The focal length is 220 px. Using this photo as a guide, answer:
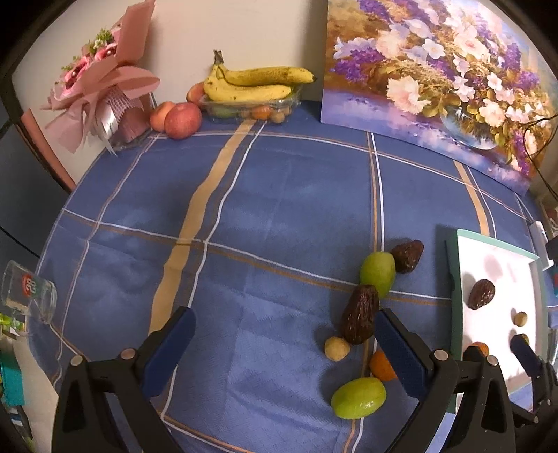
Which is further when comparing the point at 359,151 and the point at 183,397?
the point at 359,151

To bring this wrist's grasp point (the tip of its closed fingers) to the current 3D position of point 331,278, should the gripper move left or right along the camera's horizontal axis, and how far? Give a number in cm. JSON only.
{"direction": "right", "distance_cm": 5.2}

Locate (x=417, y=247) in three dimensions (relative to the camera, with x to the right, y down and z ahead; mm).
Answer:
(155, 3, 211)

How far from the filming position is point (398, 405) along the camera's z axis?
153mm

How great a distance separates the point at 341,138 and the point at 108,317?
448mm

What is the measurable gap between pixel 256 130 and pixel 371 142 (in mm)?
206

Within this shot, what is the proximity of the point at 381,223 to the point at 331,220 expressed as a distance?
6.6 centimetres

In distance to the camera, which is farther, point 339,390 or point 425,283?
point 425,283

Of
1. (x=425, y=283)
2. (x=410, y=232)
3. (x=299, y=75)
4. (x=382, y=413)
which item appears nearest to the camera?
(x=382, y=413)

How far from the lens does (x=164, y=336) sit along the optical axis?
7.6 cm

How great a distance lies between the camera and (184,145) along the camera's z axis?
338 mm

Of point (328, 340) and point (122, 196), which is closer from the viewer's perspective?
point (328, 340)

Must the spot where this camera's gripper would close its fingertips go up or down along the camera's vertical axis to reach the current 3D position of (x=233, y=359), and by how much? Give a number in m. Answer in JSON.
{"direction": "down", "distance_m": 0.078}

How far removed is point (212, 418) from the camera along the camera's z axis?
0.155 meters

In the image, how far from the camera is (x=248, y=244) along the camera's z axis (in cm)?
24.0

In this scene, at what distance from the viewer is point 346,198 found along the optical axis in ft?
0.870

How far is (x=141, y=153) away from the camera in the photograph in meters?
0.342

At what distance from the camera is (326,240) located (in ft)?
0.787

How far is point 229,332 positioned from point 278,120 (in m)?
0.349

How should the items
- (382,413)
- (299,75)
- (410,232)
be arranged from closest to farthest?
1. (382,413)
2. (410,232)
3. (299,75)

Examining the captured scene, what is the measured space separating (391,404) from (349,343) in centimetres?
9.2

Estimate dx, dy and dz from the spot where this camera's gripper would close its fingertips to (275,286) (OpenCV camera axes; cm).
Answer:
(-0.7, 0.9, 8.8)

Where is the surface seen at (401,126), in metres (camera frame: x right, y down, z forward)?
(0.224, -0.221, 0.310)

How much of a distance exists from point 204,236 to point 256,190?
0.295ft

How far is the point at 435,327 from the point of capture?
18.9cm

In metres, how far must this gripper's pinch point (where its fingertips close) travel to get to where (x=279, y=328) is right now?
0.083

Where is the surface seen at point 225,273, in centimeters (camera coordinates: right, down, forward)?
(-6.1, 3.0, 22.6)
